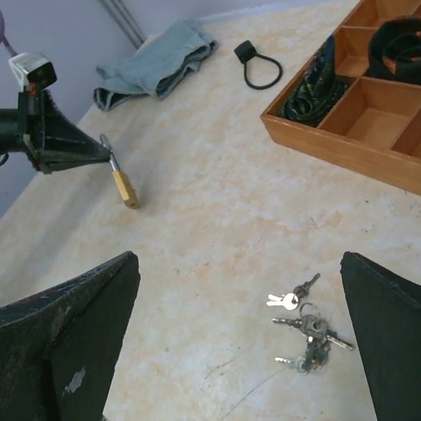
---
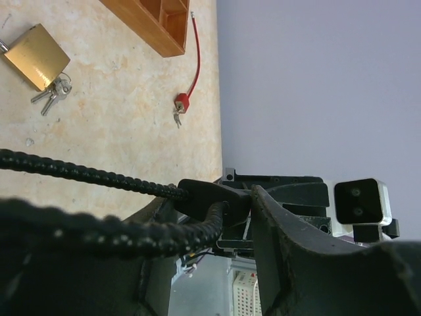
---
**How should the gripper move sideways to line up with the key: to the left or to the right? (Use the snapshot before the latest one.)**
right

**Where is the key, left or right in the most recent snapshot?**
left

